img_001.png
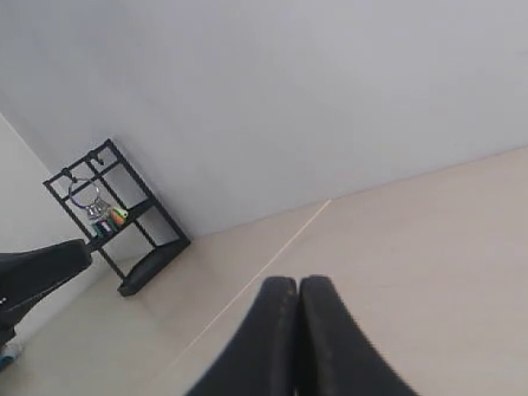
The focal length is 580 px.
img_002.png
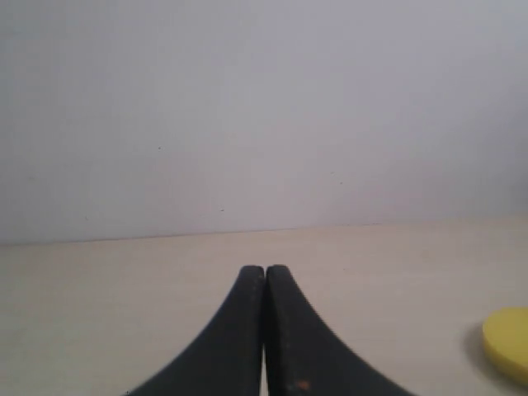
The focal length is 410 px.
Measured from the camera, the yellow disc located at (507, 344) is 39.0 cm away.
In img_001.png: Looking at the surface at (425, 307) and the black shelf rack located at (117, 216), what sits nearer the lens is the surface at (425, 307).
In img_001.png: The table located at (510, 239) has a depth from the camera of 63.3 cm.
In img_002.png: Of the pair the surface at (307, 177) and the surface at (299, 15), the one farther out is the surface at (307, 177).
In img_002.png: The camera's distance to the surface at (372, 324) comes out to 47.9 cm.
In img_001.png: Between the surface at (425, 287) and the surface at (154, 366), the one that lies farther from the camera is the surface at (154, 366).
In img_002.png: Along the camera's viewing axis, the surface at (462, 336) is 44.9 cm out.
